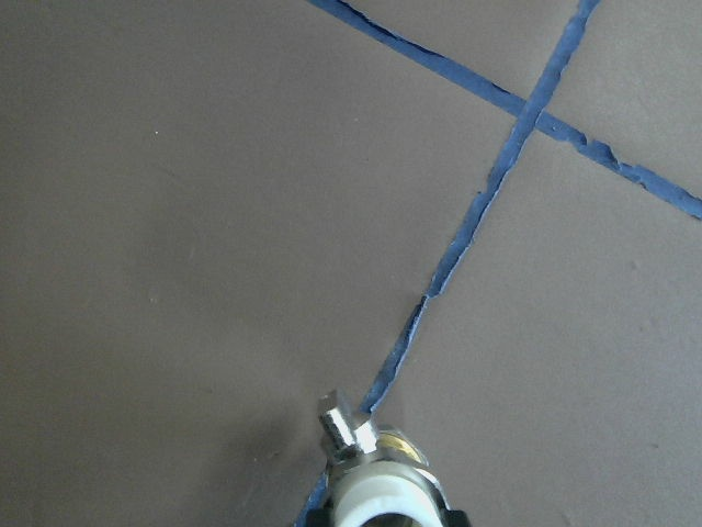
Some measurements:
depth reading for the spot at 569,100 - 10.2 inches
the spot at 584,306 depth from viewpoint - 9.9 inches
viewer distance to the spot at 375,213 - 9.9 inches
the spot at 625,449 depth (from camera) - 9.7 inches
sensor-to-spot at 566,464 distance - 9.6 inches
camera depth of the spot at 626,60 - 10.3 inches
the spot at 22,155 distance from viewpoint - 9.7 inches
